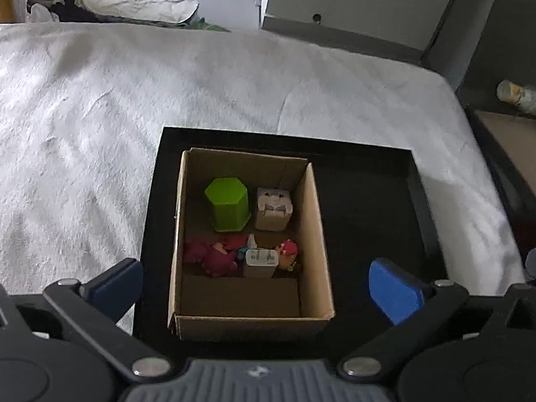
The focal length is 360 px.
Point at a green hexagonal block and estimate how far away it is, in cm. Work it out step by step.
Position in the image: (227, 203)
Opposite edges: (224, 177), (230, 232)
Span in pixels = √((230 − 224)² + (232 − 177)²) = 55 px
Real span ≈ 7.2 cm
Depth = focal length × real span ÷ span in pixels = 360 × 7.2 ÷ 55 = 47.1 cm
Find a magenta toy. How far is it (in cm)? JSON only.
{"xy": [209, 257], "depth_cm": 41.9}
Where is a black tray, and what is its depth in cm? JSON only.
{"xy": [383, 201], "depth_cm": 56.5}
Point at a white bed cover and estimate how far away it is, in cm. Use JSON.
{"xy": [20, 143], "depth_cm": 53.2}
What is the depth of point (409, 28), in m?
1.769
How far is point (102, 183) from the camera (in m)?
0.503
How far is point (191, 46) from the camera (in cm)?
76.7
